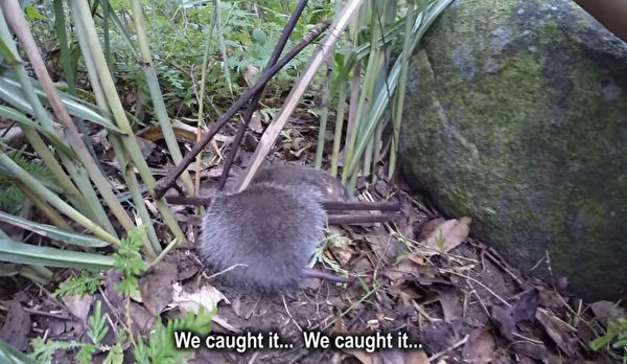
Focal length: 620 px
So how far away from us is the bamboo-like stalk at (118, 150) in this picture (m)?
Close to 0.54 meters.
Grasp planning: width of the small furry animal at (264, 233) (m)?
roughly 0.10 meters
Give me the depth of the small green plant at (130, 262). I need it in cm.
Depth: 50 centimeters.
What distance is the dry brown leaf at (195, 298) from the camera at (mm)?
561 millimeters.
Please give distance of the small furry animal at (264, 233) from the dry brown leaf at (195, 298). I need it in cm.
roughly 9 centimeters
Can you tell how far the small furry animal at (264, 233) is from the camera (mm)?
The depth is 564 millimeters.
